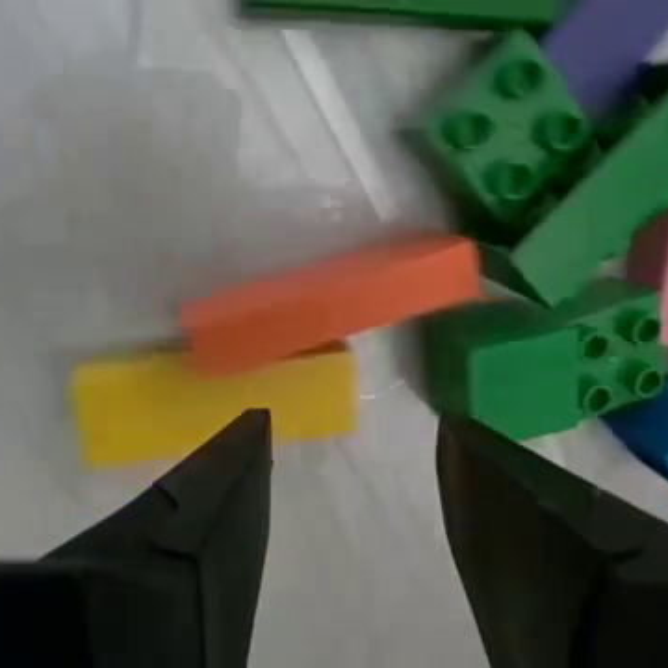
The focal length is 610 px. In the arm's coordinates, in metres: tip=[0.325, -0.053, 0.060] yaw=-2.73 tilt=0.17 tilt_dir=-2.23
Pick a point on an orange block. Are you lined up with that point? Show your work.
Orange block: at (329, 295)
Where the gripper would land: (314, 354)
Error right in the image ≈ 0.002 m
Error up in the image ≈ 0.018 m
Image right, in the arm's axes = (cos(yaw), sin(yaw)) = (cos(-2.73), sin(-2.73)) = (-0.916, -0.400)
Image up, in the arm's axes = (-sin(yaw), cos(yaw)) = (0.400, -0.916)
Move = error right × image right + error up × image up = 0.002 × (-0.916, -0.400) + 0.018 × (0.400, -0.916) = (0.005, -0.017) m
Goal = tip + move = (0.325, -0.053) + (0.005, -0.017) = (0.330, -0.070) m
Distance to move = √(0.005² + (-0.017)²) = 0.018 m
Lined up (within 0.02 m)? 0.018 < 0.02, so yes
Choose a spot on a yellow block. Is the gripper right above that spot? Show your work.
Yellow block: at (212, 401)
Where the gripper would land: (314, 354)
Error right in the image ≈ -0.026 m
Error up in the image ≈ -0.012 m
Image right, in the arm's axes = (cos(yaw), sin(yaw)) = (cos(-2.73), sin(-2.73)) = (-0.916, -0.400)
Image up, in the arm's axes = (-sin(yaw), cos(yaw)) = (0.400, -0.916)
Move = error right × image right + error up × image up = -0.026 × (-0.916, -0.400) + (-0.012) × (0.400, -0.916) = (0.019, 0.021) m
Goal = tip + move = (0.325, -0.053) + (0.019, 0.021) = (0.344, -0.032) m
Distance to move = √(0.019² + 0.021²) = 0.028 m
Lined up (within 0.02 m)? 0.028 ≥ 0.02, so no
